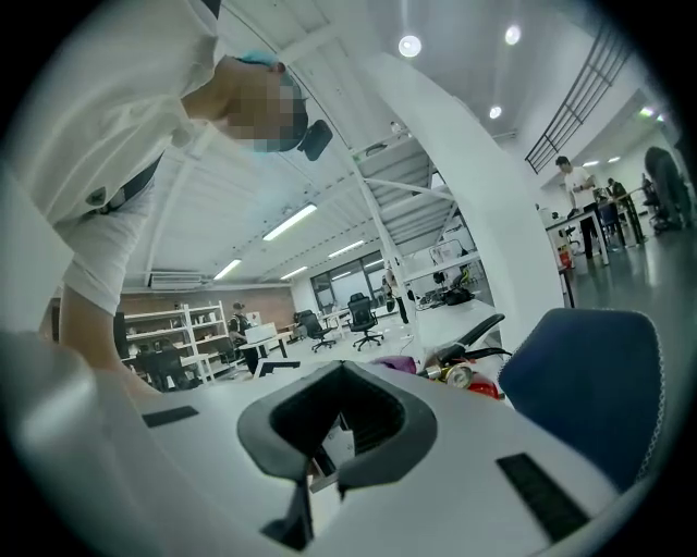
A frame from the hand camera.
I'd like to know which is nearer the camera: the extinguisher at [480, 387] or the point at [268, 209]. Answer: Pretty sure it's the extinguisher at [480, 387].
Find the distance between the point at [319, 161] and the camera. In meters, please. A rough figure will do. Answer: It's 1.90 m away.
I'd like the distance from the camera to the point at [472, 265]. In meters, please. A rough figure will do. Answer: I'd estimate 4.26 m.
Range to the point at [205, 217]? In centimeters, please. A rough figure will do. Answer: Maybe 204 cm.
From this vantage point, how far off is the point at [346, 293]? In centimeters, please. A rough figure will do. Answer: Estimated at 498 cm.
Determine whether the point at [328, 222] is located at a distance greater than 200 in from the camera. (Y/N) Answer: N
